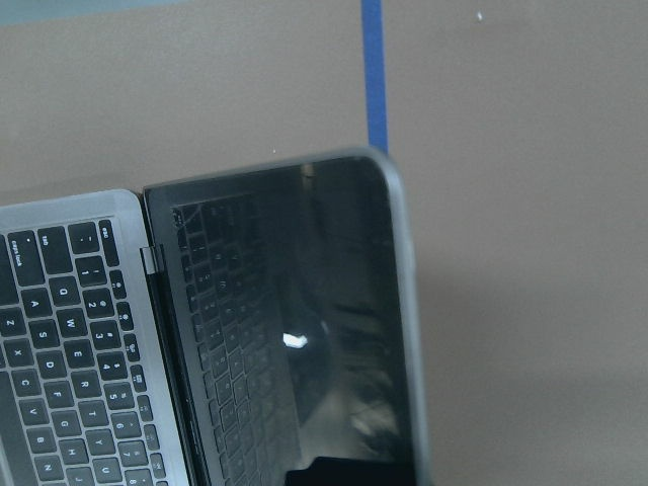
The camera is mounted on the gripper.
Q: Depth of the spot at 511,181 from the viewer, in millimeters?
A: 249 mm
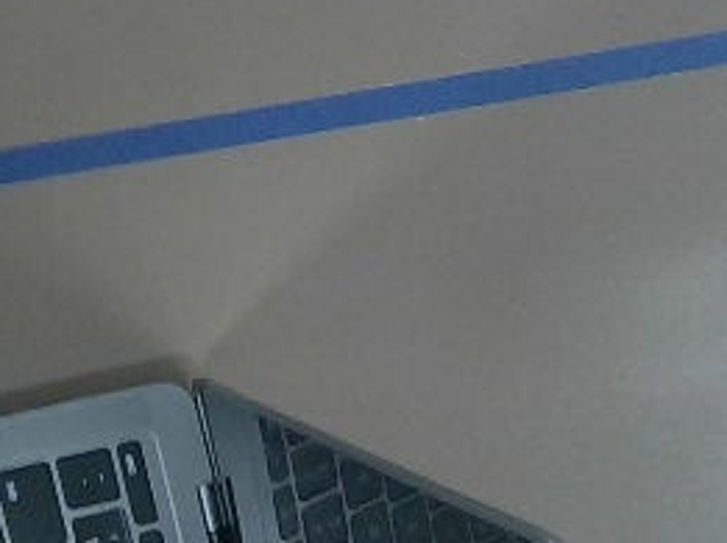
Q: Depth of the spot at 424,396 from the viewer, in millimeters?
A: 405 mm
